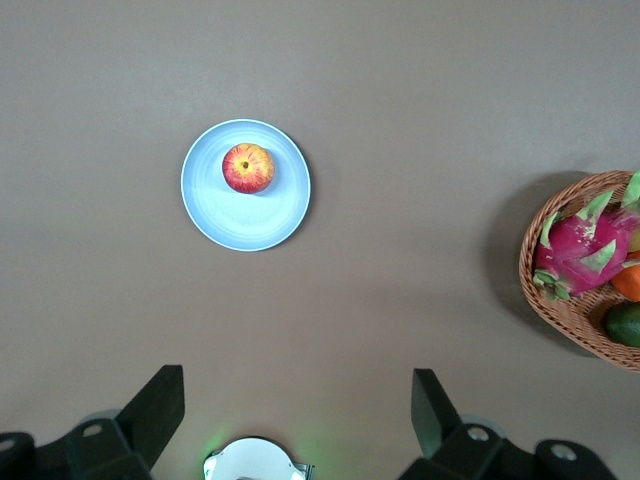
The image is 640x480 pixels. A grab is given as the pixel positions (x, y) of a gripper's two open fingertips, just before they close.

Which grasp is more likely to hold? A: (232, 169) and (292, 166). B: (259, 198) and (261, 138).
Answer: B

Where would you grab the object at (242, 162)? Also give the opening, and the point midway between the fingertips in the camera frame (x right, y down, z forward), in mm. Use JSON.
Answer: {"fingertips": [[248, 136], [253, 199]], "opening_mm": 90, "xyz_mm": [-105, -111, 566]}

